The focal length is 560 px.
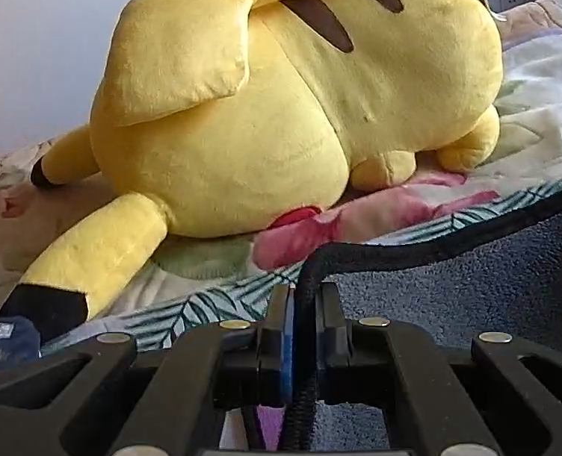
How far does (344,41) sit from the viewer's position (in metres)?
0.435

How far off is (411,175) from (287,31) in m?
0.166

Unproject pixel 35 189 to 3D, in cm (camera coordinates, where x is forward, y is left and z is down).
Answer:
(60.1, 28.5, -3.9)

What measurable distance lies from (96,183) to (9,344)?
13.14 inches

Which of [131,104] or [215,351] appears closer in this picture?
[215,351]

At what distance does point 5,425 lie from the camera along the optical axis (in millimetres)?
66

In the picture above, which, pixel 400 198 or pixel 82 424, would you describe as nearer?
pixel 82 424

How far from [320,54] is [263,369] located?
37.7cm

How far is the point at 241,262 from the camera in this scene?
0.424 m

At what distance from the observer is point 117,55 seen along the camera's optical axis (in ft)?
1.243

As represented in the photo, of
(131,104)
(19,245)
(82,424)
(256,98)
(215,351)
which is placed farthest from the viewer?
(19,245)

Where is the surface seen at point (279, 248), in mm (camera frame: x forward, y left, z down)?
(427, 1, 16)

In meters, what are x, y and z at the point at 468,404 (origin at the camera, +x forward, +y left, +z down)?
(0.073, -0.026, 0.026)

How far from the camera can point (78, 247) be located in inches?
14.96

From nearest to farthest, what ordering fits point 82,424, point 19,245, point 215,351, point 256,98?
point 82,424 < point 215,351 < point 256,98 < point 19,245

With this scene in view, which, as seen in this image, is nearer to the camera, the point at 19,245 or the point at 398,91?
the point at 398,91

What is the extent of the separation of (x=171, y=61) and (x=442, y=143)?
0.818 ft

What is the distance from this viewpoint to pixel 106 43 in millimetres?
1331

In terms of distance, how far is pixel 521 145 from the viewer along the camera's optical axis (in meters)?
0.490

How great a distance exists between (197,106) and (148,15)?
0.080 metres

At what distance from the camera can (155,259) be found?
17.29 inches

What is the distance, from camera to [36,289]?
1.179 feet

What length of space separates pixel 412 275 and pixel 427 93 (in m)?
0.313
